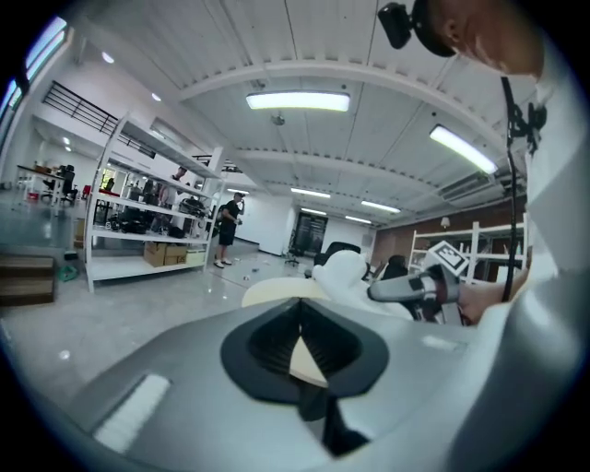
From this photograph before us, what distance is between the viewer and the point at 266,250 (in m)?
5.21

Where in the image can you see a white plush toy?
(342, 274)

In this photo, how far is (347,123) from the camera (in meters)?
1.68

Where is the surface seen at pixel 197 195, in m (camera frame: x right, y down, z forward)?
(-1.935, -0.646, 2.281)

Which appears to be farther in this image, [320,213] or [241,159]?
[320,213]

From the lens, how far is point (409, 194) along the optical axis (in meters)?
3.07

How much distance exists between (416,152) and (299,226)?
4.31m

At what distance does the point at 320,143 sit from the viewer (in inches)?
91.04

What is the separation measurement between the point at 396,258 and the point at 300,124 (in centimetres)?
241.0

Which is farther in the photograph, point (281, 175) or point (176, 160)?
point (281, 175)

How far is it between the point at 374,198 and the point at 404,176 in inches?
68.56

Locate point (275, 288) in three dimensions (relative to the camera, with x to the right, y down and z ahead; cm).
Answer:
(-14.7, 36.7, 82.2)

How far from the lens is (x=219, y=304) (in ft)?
4.87

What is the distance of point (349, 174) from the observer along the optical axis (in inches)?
123.94

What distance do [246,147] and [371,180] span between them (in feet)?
10.14

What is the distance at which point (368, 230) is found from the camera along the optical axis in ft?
16.82

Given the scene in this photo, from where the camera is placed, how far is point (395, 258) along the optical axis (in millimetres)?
1500
